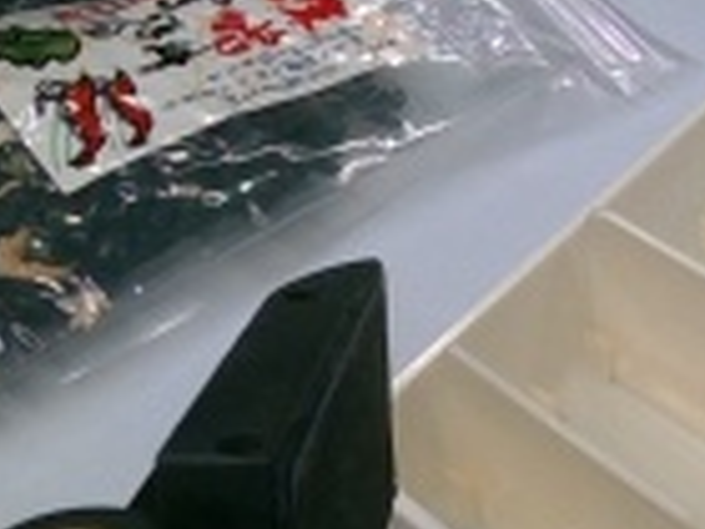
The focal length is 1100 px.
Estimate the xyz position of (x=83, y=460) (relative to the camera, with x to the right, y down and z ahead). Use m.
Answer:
(-0.065, 0.049, 0.289)

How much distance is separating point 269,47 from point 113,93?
1.98 inches

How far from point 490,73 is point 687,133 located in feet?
0.385

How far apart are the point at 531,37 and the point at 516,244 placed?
0.322 ft

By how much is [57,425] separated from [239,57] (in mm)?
127

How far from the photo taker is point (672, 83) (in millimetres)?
351

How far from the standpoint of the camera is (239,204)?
321 mm

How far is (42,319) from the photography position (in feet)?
1.004

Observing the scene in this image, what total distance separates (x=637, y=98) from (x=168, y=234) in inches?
6.01

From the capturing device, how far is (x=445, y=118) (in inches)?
14.01

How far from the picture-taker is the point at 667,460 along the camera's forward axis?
0.838 ft

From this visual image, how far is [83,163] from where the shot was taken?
32.8 centimetres

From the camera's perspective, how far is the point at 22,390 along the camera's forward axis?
307 millimetres

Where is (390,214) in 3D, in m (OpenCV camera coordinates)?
(0.013, -0.015, 0.330)

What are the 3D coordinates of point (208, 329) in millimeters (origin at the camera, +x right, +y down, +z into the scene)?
(-37, 18, 311)

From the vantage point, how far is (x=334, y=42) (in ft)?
1.204

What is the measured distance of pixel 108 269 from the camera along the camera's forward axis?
309mm

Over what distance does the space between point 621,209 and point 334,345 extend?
7.07 inches
